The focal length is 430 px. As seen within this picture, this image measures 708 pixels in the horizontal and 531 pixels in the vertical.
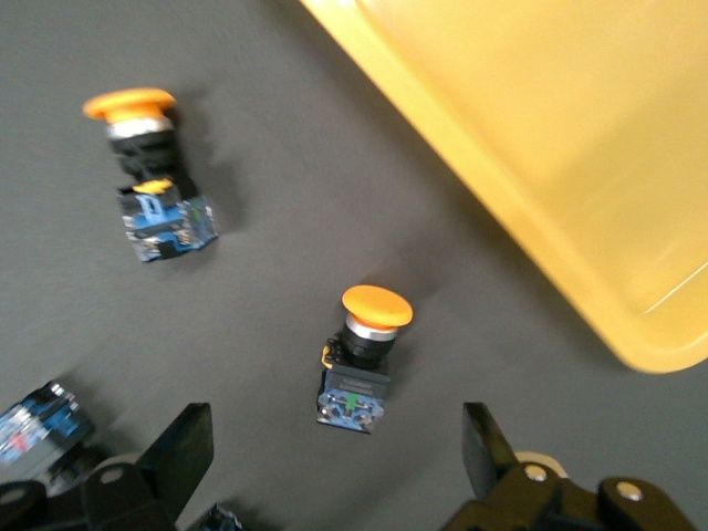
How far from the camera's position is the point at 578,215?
9.44 inches

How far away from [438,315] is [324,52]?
6.21 inches

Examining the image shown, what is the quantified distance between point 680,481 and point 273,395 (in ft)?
0.94

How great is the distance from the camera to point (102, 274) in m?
0.24

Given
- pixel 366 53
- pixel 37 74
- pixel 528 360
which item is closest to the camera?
pixel 366 53

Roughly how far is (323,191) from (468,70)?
0.10m

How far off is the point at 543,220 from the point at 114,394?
26.8 centimetres

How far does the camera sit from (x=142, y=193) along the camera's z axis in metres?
0.20

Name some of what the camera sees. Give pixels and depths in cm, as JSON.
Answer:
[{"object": "yellow-capped button", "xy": [364, 357], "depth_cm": 23.1}]

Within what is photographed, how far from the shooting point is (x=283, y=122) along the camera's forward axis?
0.22 metres

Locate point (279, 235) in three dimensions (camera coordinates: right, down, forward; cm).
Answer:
(-4.4, -1.8, 24.0)

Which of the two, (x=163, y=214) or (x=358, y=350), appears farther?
(x=358, y=350)

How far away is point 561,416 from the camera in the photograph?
0.28m

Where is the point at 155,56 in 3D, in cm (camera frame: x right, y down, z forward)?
(-10.1, -10.6, 21.3)

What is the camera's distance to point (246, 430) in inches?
10.76

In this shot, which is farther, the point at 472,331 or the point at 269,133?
the point at 472,331

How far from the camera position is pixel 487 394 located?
0.27 meters

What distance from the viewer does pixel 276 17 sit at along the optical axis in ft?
0.69
